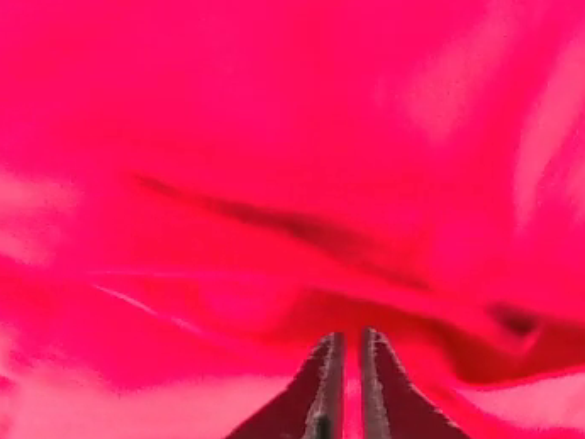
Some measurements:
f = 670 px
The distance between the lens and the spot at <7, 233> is 17.7 cm.
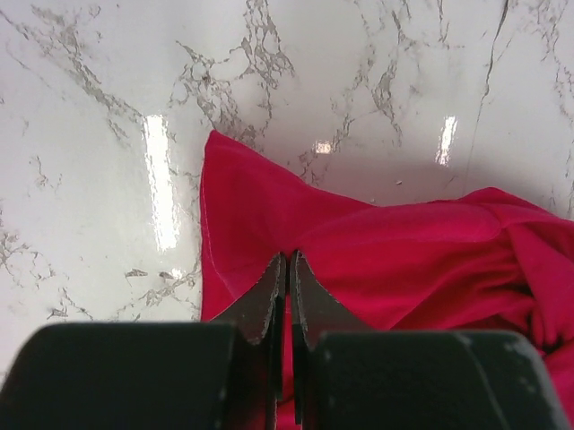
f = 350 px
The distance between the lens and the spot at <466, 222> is 21.8 cm.
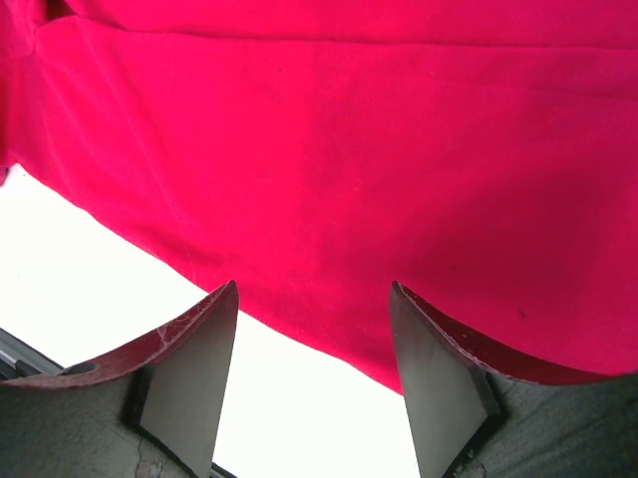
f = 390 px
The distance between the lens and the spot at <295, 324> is 19.5 cm.
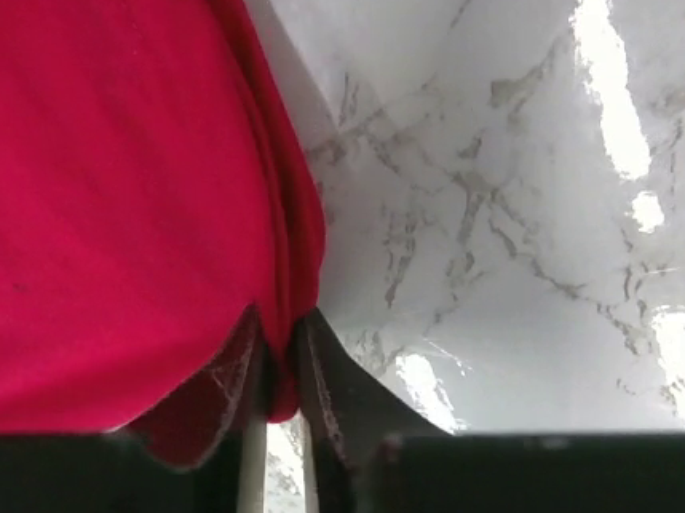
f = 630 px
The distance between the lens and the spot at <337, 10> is 11.0 cm.
